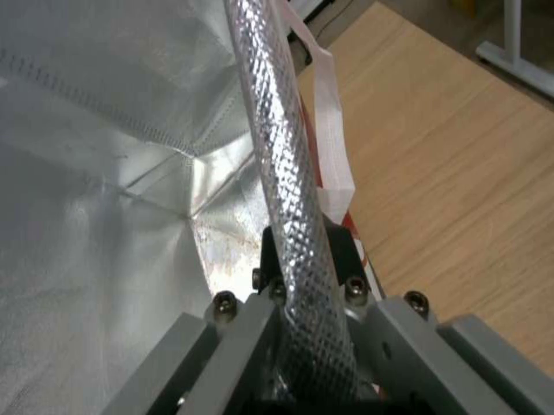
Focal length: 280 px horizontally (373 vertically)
<question>Which is further off, the spot at pixel (404,225) or the spot at pixel (387,46)?</question>
<answer>The spot at pixel (387,46)</answer>
<question>I'm trying to tell which is farther from the camera, the spot at pixel (421,141) or the spot at pixel (376,76).</question>
<answer>The spot at pixel (376,76)</answer>
<question>camera to the spot at pixel (457,219) distance pls
Answer in cm.</question>
<answer>30.5 cm</answer>
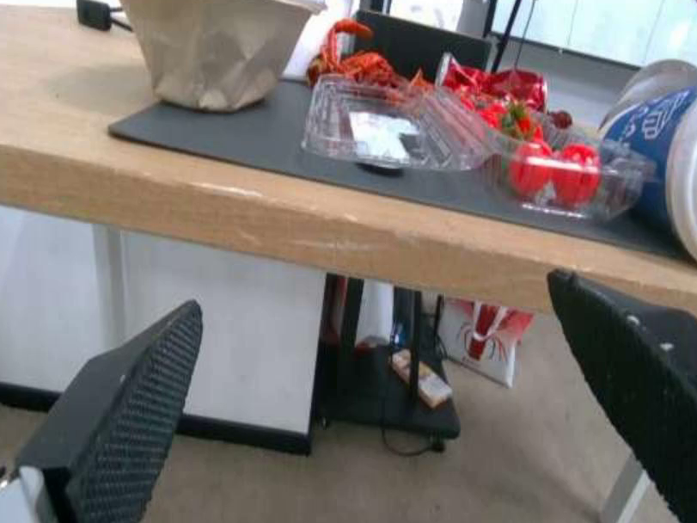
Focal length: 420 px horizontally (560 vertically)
<question>Which is further off, the spot at pixel (675,36) or the spot at pixel (531,335)?</question>
<answer>The spot at pixel (675,36)</answer>
<question>I'm trying to tell which is farther from the camera, the spot at pixel (226,334) or the spot at pixel (384,219).</question>
<answer>The spot at pixel (226,334)</answer>
<question>camera to the spot at pixel (262,396) distance pls
Answer in cm.</question>
<answer>99.7 cm</answer>
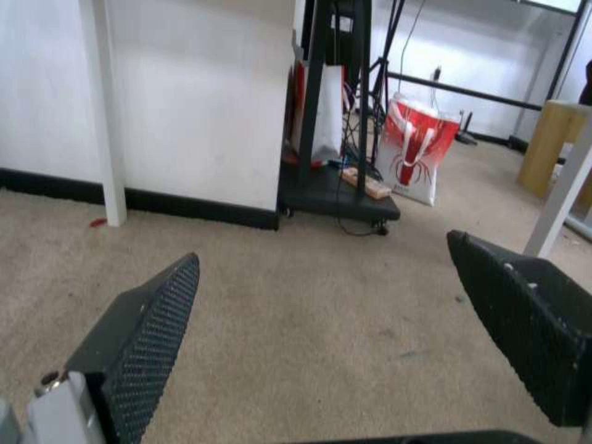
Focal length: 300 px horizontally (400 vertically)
<question>Which is further off, the spot at pixel (443,18) or the spot at pixel (221,327)?</question>
<answer>The spot at pixel (443,18)</answer>
<question>I'm trying to tell which is farther from the camera, the spot at pixel (520,397) or the spot at pixel (564,58).</question>
<answer>The spot at pixel (564,58)</answer>
<question>camera to the spot at pixel (309,205) distance pls
Answer in cm.</question>
<answer>94.9 cm</answer>
